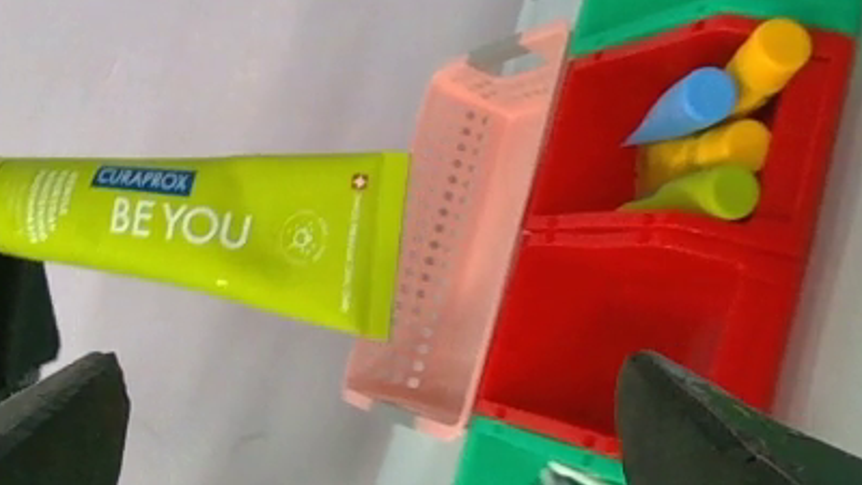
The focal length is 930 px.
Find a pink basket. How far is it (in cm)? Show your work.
Location: (488, 104)
Edges: (403, 408), (502, 42)
Apparent size = √((502 − 403)² + (408 − 42)²) = 379 px
True size ≈ 30.8 cm
Depth = focal length × true size / apparent size = 930 × 30.8 / 379 = 75.6 cm
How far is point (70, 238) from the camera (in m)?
0.243
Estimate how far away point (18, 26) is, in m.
0.748
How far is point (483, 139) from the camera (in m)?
0.818
